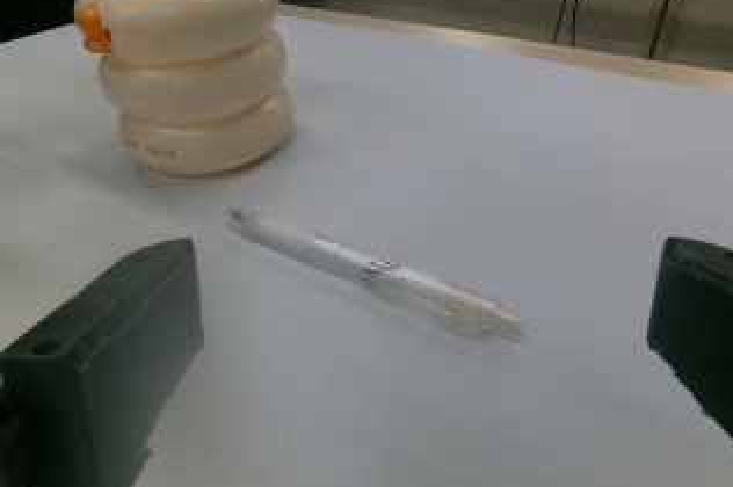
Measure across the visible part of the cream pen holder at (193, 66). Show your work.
Physical size ≈ 9.4 cm
Opposite edges: (100, 77), (285, 56)
Apparent size = √((285 − 100)² + (77 − 56)²) = 186 px
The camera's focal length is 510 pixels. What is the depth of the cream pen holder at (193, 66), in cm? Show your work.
Distance from the camera = focal length × physical size / apparent size = 510 × 9.4 / 186 = 25.8 cm
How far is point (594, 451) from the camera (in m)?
0.151
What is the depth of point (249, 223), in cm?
24.5
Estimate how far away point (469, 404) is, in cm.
16.5
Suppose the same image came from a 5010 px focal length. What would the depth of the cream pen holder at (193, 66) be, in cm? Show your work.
Distance from the camera = focal length × physical size / apparent size = 5010 × 9.4 / 186 = 253.2 cm
